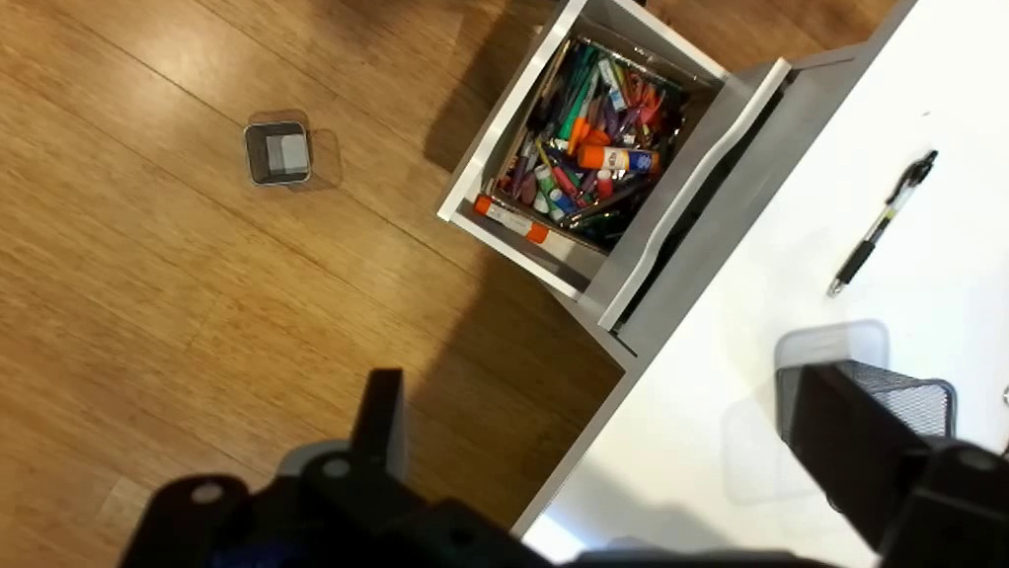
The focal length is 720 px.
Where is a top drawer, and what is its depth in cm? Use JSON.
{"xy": [595, 277], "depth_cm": 84.5}
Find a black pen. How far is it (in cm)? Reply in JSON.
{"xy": [915, 173], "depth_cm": 59.8}
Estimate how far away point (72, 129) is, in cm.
122.0
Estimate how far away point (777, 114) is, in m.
0.722
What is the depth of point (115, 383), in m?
1.335
